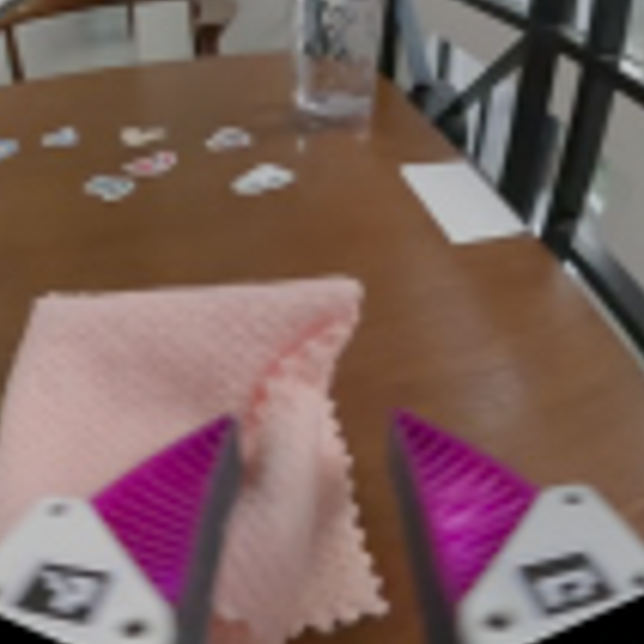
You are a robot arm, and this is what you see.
Prompt: From where this photo was taken, how far away is the spot at <276, 391> (cm)? Just the number.
Response: 20.2

Prompt: Kindly provide the distance between the spot at <555, 215> and the spot at <276, 391>. In cm, please. Just the number.
Response: 44.9

Prompt: Guess how far the spot at <555, 215> is from the lens. In cm, please. Just the number.
Response: 53.2

